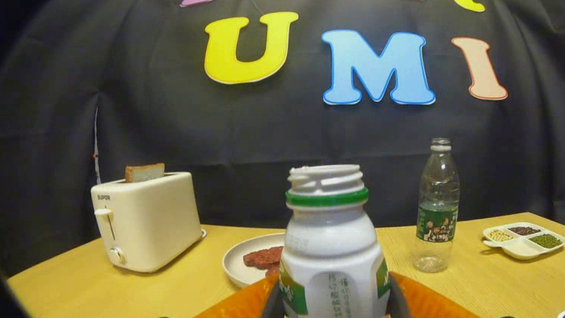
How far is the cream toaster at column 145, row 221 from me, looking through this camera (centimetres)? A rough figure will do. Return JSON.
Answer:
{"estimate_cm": 32}
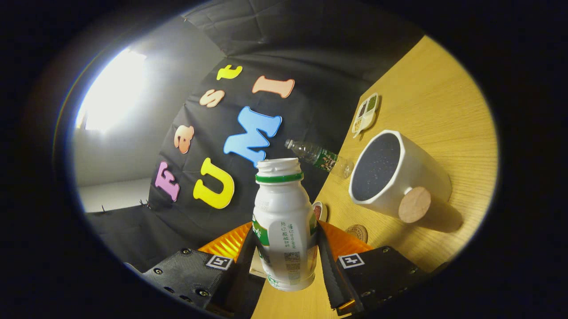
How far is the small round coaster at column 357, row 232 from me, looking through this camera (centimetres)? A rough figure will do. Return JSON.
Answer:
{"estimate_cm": 20}
